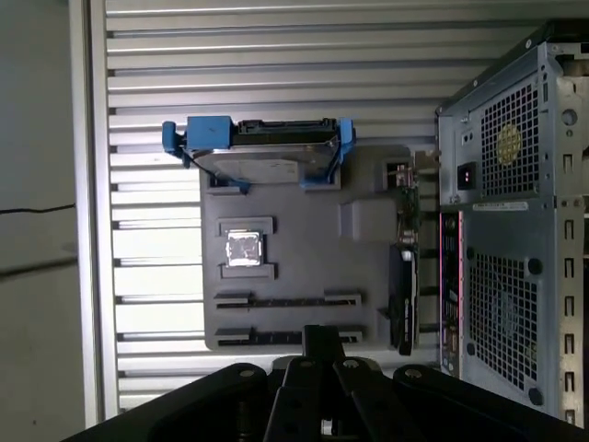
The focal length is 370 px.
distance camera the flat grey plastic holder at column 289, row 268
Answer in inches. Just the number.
14.6
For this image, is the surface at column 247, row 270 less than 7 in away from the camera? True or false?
False.
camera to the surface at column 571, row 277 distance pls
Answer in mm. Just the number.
207
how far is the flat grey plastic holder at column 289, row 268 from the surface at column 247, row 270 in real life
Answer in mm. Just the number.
43
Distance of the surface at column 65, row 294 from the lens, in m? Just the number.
1.183
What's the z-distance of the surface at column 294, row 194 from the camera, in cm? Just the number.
36.8
